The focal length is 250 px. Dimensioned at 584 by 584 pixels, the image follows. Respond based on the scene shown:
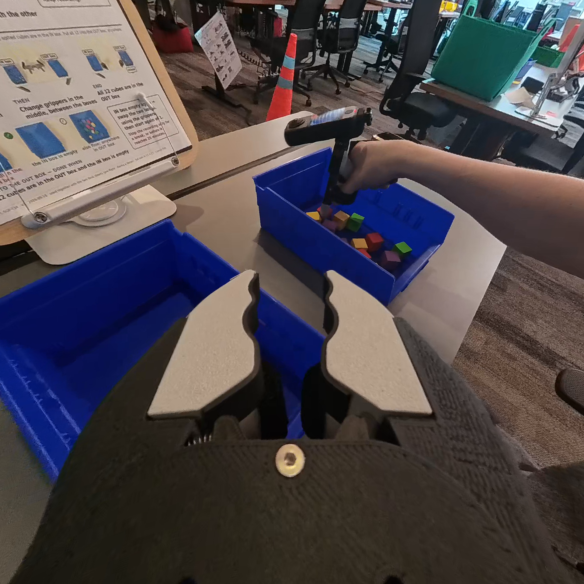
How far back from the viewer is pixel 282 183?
46.4cm

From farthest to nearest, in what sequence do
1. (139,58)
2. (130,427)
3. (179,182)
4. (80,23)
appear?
(179,182), (139,58), (80,23), (130,427)

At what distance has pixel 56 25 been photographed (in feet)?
0.936

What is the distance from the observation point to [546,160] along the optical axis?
1.429 m

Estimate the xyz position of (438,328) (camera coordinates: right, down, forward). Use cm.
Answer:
(23.8, 6.0, 40.0)

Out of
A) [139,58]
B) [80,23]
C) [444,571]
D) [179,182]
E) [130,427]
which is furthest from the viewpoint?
[179,182]

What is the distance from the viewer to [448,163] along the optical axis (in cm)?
31.5

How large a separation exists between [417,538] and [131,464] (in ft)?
0.184

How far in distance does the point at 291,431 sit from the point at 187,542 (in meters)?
0.244

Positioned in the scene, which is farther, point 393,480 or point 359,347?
point 359,347

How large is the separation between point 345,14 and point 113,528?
13.617 ft

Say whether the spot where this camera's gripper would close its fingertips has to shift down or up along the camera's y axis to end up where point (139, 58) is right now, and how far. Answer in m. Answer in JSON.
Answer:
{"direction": "up", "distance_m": 0.324}

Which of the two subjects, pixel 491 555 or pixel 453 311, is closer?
pixel 491 555

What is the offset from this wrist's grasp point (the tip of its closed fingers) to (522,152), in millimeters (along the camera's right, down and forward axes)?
(1368, -815, 1308)

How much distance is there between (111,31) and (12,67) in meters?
0.132

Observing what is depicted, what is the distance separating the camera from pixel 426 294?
440 mm

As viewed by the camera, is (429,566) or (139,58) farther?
(139,58)

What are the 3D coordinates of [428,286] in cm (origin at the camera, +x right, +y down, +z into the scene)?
(25.1, -0.9, 45.1)

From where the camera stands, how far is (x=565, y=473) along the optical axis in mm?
303

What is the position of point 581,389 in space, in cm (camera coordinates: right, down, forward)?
(45.5, 15.4, 38.6)

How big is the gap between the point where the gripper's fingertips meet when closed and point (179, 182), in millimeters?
521

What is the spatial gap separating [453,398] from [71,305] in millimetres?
366

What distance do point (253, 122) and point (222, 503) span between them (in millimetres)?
2958

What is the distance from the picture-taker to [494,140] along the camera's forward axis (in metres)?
1.698

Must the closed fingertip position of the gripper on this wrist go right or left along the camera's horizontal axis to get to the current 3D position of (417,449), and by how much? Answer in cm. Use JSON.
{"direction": "right", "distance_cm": 2.9}

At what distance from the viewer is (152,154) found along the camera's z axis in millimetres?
375

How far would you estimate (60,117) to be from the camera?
0.974ft
